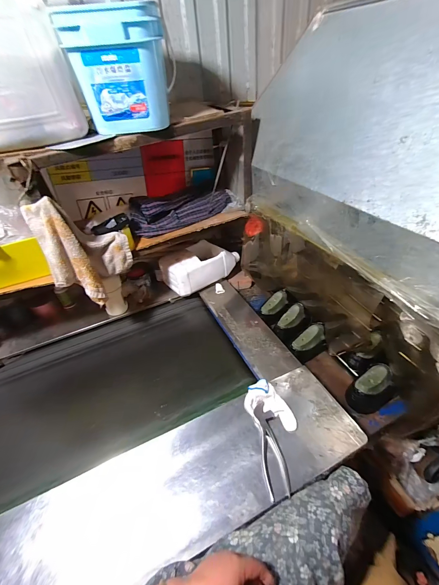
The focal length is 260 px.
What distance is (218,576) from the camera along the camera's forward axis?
0.350 metres

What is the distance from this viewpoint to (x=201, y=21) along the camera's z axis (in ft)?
2.527

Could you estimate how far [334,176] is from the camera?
575 mm

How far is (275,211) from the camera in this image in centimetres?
79.9

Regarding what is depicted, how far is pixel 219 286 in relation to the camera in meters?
1.033

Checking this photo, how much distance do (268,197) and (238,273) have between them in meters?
0.379

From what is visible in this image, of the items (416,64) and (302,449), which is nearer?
(416,64)

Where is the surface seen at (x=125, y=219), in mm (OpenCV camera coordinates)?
(-288, -225, 806)

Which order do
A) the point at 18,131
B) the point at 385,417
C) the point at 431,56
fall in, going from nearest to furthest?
the point at 431,56 < the point at 18,131 < the point at 385,417

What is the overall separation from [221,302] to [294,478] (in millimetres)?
569

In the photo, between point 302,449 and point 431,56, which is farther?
point 302,449

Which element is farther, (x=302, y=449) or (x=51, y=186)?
(x=51, y=186)

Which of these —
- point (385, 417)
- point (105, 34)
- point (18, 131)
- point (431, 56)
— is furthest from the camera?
point (385, 417)

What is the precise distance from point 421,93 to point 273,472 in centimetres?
74.1

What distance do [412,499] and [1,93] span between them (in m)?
1.499

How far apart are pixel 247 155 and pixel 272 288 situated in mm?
504

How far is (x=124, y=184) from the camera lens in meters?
0.929

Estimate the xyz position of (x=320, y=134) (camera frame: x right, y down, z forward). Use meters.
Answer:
(0.230, -0.362, 0.600)

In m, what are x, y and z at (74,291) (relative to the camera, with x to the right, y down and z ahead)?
(-0.562, -0.004, 1.019)

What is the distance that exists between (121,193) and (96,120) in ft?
1.143

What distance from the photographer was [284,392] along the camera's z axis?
0.674m

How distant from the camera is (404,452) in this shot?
0.925 metres

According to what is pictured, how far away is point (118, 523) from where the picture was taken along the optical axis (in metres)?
0.501
